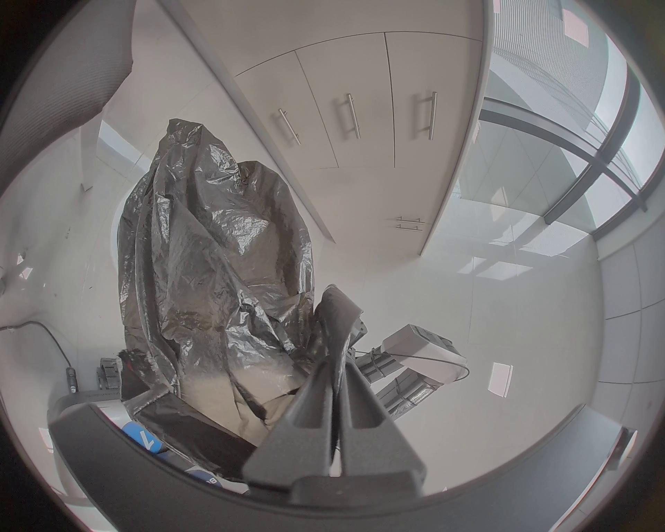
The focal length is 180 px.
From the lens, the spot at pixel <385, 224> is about 99.6 centimeters away.
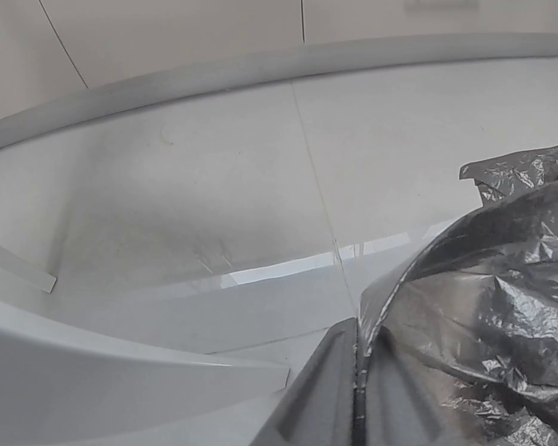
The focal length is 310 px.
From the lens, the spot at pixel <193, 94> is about 59.9 centimeters away.
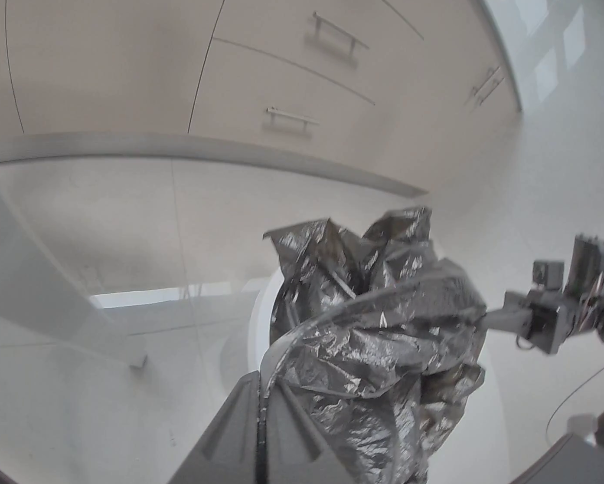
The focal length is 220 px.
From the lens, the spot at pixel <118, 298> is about 29.9 centimeters away.
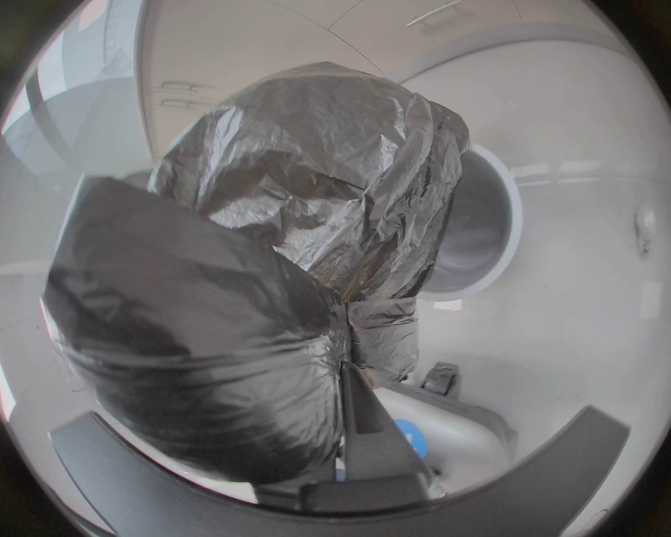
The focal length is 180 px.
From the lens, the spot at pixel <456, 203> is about 38.1 centimeters away.
